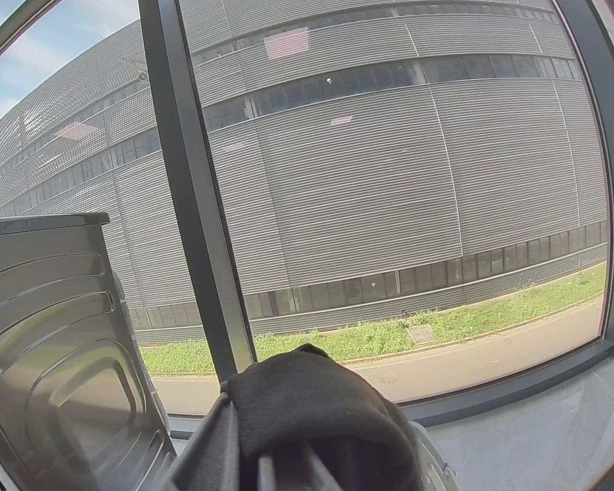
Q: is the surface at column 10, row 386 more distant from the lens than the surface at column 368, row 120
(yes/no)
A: No.
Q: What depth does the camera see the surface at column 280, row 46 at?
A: Its depth is about 25.7 inches.
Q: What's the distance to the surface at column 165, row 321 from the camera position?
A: I'd say 30.7 inches.
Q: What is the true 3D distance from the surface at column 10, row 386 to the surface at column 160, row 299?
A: About 22.7 inches, straight-line.
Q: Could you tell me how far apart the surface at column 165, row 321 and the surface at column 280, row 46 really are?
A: I'd say 36.2 inches.
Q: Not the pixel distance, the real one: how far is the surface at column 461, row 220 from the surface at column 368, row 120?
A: The distance is about 14.6 inches.
